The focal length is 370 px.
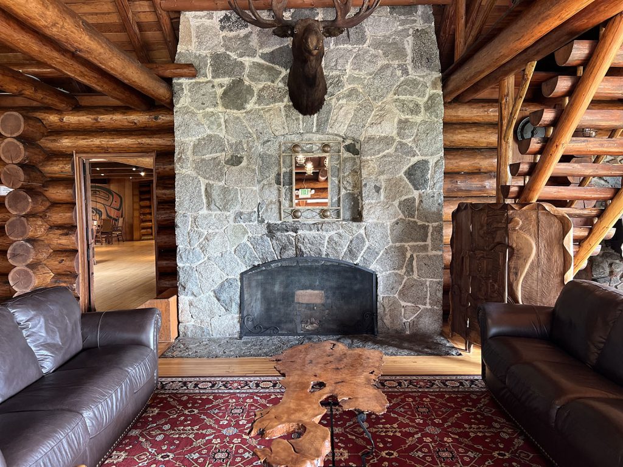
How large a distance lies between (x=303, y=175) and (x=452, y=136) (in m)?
1.90

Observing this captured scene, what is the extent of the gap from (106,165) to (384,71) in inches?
387

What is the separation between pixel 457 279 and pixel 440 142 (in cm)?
146

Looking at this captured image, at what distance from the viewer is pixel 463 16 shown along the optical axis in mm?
3654

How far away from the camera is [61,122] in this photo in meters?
4.66

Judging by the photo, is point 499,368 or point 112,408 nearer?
point 112,408

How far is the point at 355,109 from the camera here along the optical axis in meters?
3.92

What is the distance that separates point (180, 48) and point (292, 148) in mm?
1582

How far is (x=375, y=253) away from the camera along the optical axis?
13.2 ft

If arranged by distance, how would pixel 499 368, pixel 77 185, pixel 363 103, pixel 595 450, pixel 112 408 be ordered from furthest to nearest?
pixel 77 185 > pixel 363 103 > pixel 499 368 > pixel 112 408 > pixel 595 450

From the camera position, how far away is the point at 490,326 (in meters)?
2.70

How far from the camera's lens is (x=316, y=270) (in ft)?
13.3

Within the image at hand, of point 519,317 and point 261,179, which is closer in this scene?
point 519,317

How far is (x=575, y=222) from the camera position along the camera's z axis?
11.4 feet

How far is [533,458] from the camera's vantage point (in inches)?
81.9

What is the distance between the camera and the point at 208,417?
251 cm

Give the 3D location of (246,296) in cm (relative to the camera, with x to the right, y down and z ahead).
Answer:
(-71, 69, 405)

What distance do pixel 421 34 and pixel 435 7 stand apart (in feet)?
1.16

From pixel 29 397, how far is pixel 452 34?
15.5 ft

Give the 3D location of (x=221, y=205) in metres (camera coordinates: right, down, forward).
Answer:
(-0.96, -0.30, 3.99)

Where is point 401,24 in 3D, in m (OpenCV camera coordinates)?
(0.94, -2.19, 3.87)

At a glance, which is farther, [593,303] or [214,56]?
[214,56]

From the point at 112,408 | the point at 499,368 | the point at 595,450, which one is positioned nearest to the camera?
the point at 595,450
